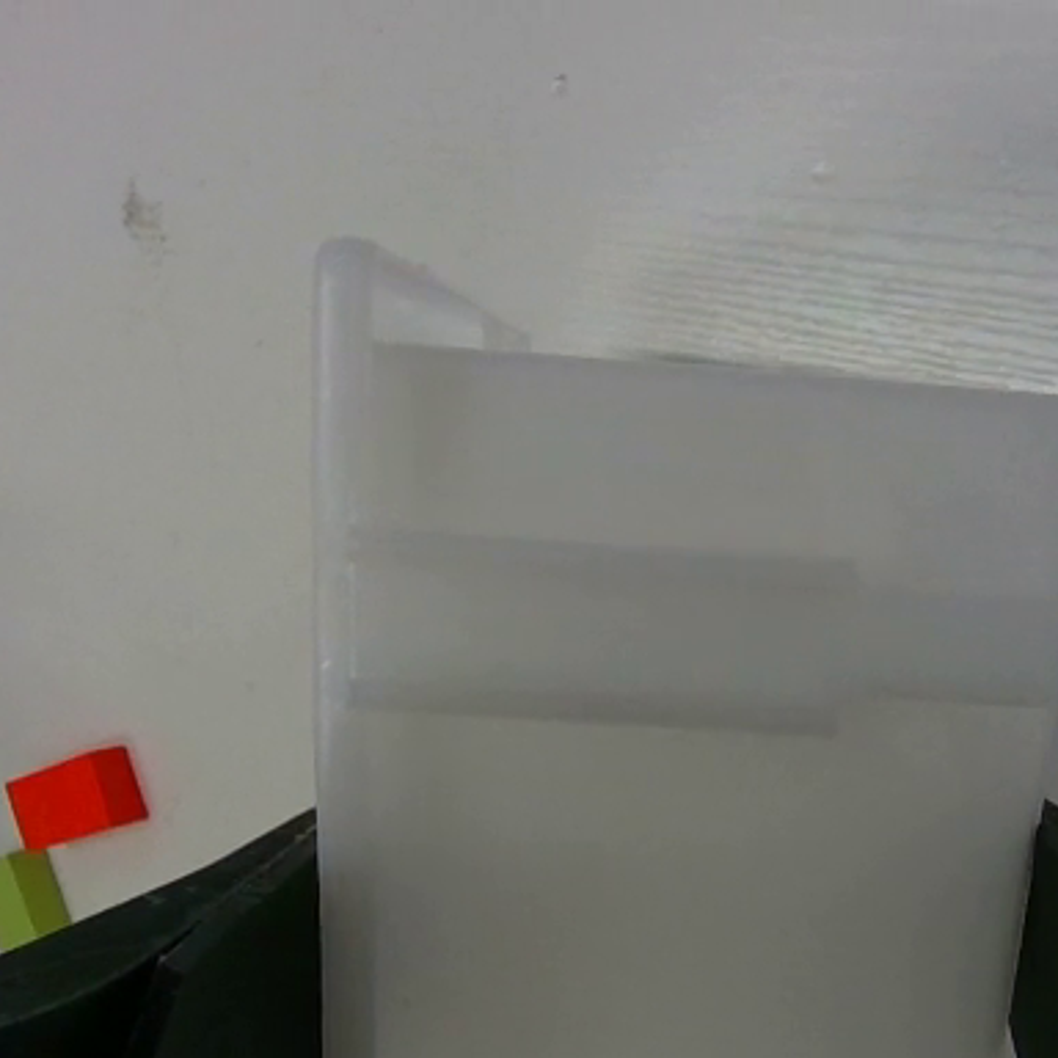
[request] For my lab report, what is the width of the red block @ column 81, row 797?
[reply] ~0.024 m
